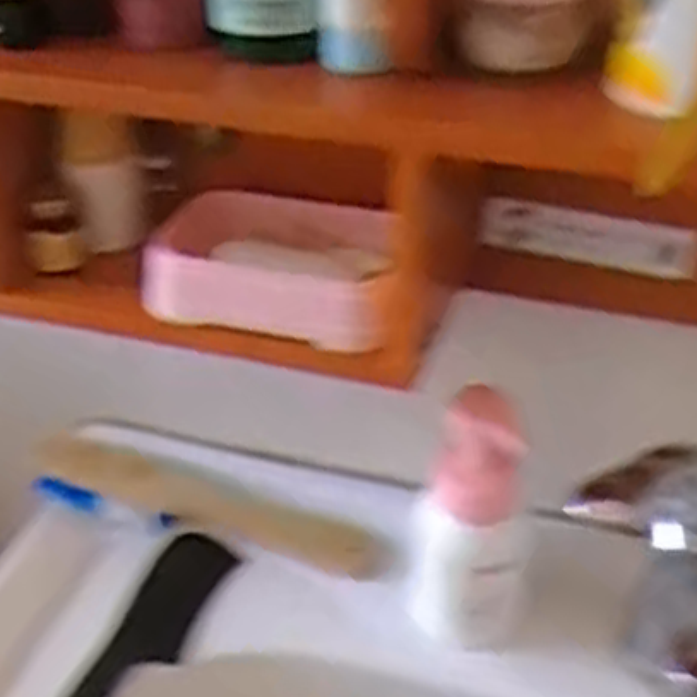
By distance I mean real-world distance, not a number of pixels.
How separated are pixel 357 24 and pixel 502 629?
1.197 ft

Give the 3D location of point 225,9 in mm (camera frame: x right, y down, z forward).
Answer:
(-60, -165, 546)

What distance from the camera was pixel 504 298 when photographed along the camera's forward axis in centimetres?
61.7

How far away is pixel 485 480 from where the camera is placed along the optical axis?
0.647 meters

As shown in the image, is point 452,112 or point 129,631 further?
point 129,631

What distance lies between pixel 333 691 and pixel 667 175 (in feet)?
1.269

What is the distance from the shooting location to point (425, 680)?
0.685 metres

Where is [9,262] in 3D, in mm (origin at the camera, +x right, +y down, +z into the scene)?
(-196, -49, 650)

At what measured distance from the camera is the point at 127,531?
29.20 inches

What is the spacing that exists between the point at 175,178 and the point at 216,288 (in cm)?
11.5

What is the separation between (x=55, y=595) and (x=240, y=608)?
0.378 ft

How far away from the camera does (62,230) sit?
2.069 feet

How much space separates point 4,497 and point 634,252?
59.8cm

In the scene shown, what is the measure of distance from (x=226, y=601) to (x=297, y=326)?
0.229 meters

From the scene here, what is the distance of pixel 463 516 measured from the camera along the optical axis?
0.663 meters

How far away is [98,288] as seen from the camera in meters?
0.648

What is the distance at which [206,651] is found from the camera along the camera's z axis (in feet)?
2.269

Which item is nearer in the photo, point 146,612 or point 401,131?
point 401,131

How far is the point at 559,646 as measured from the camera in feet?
2.234

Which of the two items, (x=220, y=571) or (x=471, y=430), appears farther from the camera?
(x=220, y=571)

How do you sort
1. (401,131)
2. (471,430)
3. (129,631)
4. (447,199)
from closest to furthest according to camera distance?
(401,131) < (447,199) < (471,430) < (129,631)

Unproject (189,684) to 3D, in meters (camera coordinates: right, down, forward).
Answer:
(-0.092, 0.193, 0.662)

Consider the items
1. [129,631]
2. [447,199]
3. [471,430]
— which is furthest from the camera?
[129,631]
